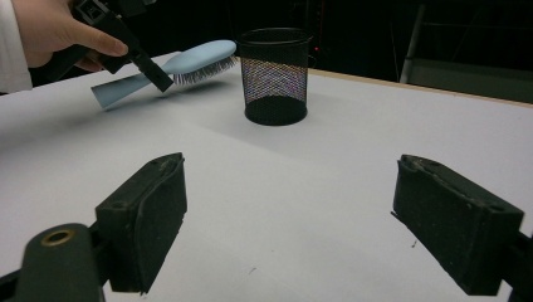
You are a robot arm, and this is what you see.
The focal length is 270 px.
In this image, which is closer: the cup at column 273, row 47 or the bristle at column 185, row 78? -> cup
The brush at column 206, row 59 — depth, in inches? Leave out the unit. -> 16.0
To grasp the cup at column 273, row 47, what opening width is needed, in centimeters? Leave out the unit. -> 7.5
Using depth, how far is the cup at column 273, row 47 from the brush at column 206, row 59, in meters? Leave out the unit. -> 0.158
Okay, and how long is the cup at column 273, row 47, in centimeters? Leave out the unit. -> 12.7
